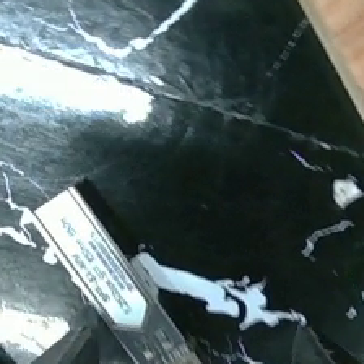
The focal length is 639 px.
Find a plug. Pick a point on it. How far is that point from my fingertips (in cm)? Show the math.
Where the fingertips would meet: at (193, 341), depth: about 14.9 cm
Plug: at (117, 288), depth: about 15.0 cm
Forward = object depth - fingertip depth = 15.0 - 14.9 = 0.1 cm
Right of the fingertips: about -1.8 cm
Down from the fingertips: about -1.2 cm
Total distance = sqrt(forward^2 + right^2 + down^2) = sqrt(0.1^2 + (-1.8)^2 + (-1.2)^2) = 2.2 cm
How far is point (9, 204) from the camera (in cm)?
15.2
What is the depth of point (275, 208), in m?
0.153
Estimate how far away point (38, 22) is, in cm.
14.0
